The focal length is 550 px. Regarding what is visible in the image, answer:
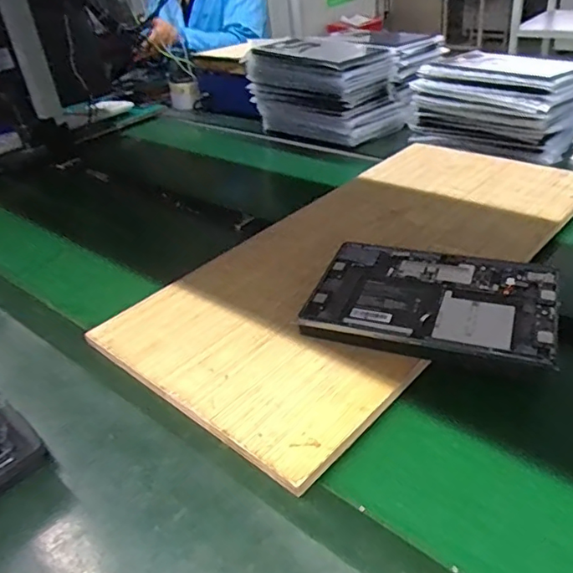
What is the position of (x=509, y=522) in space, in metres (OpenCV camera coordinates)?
(0.174, 0.184, 0.420)

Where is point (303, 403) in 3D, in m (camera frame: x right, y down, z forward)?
(0.016, 0.113, 0.523)

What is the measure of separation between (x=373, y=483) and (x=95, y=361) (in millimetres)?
356

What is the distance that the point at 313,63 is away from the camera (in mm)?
1068

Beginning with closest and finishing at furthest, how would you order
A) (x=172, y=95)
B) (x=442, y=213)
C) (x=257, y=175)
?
(x=442, y=213)
(x=257, y=175)
(x=172, y=95)

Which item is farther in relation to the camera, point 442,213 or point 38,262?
point 38,262

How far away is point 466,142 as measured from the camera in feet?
3.324

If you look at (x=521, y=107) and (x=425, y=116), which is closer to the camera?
(x=521, y=107)

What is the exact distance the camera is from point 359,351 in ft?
1.883

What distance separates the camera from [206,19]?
1.810 metres

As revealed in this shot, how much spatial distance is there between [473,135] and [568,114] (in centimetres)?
16.4

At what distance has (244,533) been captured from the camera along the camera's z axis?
0.438 meters

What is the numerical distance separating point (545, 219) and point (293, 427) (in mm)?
490

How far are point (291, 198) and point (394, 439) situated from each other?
698 millimetres

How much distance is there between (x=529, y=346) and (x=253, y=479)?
285 mm

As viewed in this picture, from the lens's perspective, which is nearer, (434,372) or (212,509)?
(212,509)

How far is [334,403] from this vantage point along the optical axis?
515mm

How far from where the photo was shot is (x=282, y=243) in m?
0.784

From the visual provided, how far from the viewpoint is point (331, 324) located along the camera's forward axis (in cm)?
57.0

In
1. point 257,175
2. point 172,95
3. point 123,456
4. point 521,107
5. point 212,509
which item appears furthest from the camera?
point 172,95

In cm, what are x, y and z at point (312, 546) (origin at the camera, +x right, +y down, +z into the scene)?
(2.0, 20.2, 42.0)

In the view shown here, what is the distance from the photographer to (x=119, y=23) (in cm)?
132.6

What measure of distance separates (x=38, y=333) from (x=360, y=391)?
44.7 cm
